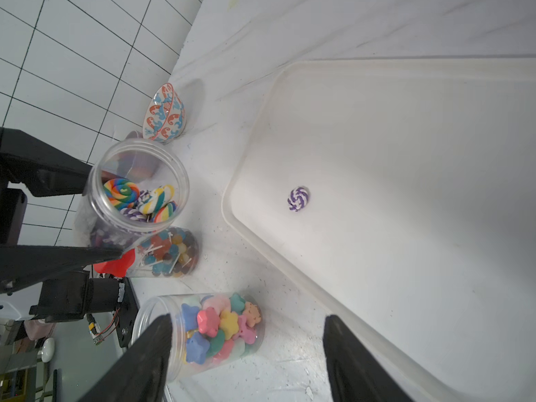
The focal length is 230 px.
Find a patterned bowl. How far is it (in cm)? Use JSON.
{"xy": [163, 127], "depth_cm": 44.2}
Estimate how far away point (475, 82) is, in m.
0.181
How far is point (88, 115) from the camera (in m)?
0.587
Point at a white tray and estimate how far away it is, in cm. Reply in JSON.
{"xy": [435, 152], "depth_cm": 18.8}
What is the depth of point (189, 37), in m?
0.595
